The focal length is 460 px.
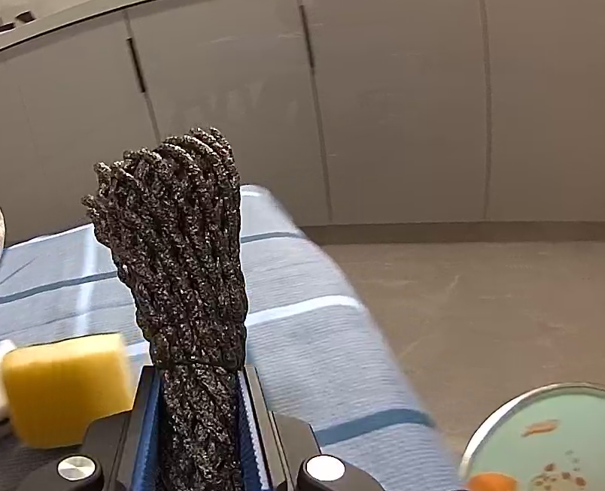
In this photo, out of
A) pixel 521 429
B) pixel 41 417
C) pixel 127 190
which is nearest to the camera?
pixel 127 190

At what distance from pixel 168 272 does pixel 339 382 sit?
157 millimetres

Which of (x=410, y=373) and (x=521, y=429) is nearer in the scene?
(x=521, y=429)

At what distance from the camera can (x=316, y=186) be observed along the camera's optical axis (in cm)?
120.0

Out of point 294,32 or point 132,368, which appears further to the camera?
point 294,32

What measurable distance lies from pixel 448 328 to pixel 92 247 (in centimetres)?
80.3

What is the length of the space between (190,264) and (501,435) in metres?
0.316

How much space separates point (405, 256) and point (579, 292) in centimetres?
48.5

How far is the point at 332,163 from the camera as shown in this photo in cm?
116.1

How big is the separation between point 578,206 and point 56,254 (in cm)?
124.9

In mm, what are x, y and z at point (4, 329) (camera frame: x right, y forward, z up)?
(-233, 308, -67)

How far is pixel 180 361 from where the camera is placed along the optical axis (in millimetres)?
110

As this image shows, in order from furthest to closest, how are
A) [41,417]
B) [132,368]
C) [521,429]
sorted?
[521,429] > [132,368] > [41,417]

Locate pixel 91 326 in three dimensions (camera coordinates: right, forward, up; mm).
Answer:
(-150, 306, -59)

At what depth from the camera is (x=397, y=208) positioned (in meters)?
1.205

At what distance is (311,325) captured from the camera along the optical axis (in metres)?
0.290

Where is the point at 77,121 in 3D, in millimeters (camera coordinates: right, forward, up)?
(-611, 1155, 358)

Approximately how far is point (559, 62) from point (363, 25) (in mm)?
492

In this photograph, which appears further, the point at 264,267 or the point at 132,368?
the point at 264,267

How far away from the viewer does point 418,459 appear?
19.9cm

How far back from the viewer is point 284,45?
3.325 ft

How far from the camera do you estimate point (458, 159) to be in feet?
3.653

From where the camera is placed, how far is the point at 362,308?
31.5cm
